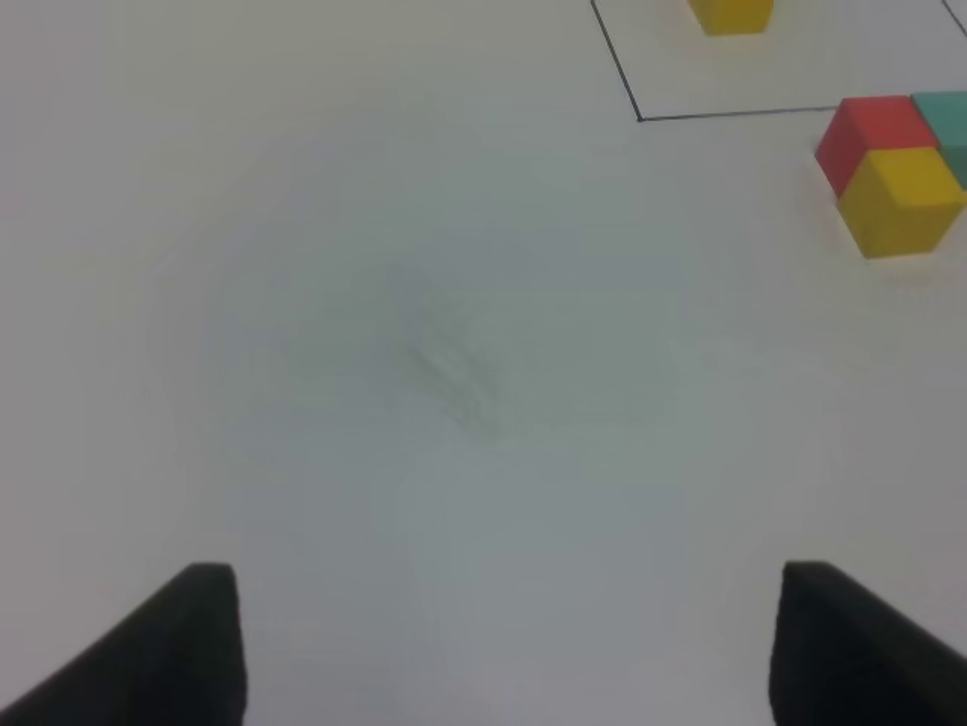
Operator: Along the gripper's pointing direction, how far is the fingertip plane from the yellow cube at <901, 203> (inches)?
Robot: 12.3 in
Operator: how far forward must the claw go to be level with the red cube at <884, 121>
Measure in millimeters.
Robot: 349 mm
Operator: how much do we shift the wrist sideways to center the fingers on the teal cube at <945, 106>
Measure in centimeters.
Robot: 21.7 cm to the right
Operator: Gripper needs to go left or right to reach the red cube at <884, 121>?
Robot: Right
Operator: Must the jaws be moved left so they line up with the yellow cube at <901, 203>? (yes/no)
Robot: No
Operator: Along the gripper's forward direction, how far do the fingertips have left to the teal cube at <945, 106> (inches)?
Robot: 14.0 in
